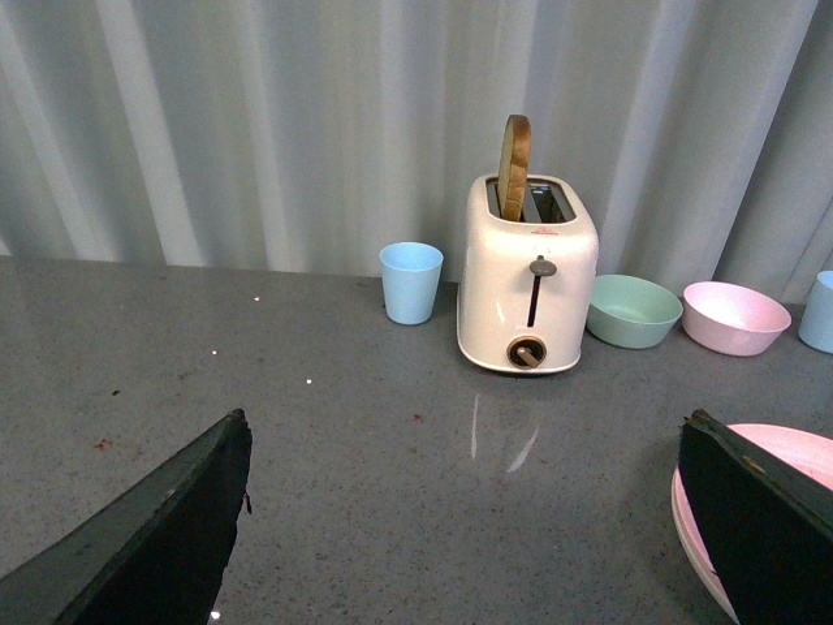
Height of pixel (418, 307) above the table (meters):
0.029
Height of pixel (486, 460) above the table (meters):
0.000
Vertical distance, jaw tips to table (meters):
0.278
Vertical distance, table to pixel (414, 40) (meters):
0.315
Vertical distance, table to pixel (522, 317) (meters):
0.082
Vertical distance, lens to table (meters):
0.349
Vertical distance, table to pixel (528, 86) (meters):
0.272
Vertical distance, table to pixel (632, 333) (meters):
0.026
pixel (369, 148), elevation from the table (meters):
0.191
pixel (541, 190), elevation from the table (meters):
0.153
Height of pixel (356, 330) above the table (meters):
0.000
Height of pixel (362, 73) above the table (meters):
0.279
